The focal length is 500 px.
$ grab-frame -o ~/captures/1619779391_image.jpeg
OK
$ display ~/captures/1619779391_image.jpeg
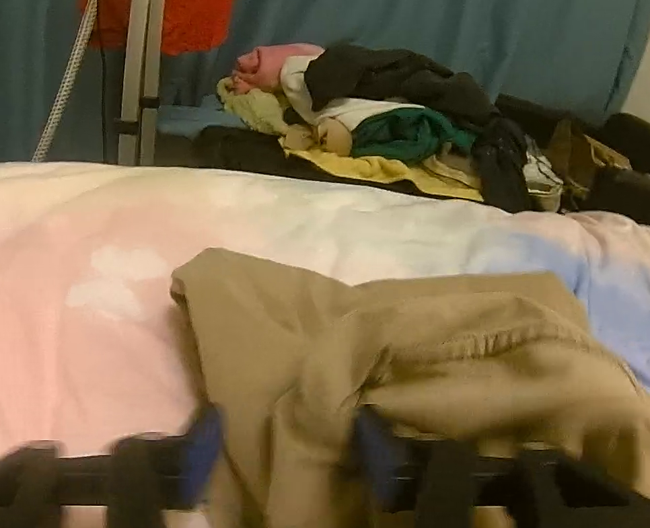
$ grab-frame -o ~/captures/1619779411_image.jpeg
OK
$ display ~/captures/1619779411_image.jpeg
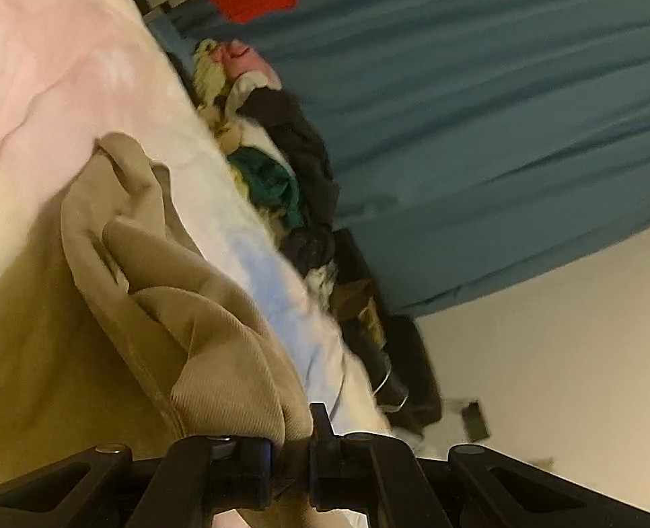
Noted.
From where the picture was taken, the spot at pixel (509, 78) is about 1702 mm away.
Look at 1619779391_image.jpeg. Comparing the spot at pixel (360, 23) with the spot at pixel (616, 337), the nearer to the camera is the spot at pixel (616, 337).
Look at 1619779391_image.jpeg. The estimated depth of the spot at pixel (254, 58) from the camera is 1125 mm.
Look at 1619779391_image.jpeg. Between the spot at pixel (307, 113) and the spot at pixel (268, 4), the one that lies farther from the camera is the spot at pixel (268, 4).
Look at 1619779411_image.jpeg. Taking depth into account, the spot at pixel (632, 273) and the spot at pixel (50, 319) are 2378 mm apart.
